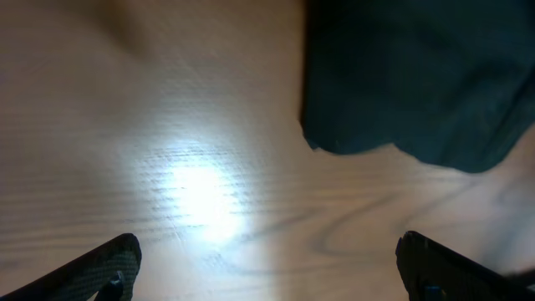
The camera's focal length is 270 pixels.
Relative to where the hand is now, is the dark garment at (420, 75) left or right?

Right

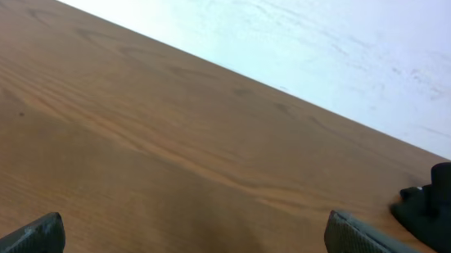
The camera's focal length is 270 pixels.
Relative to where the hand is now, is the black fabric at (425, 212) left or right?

Right

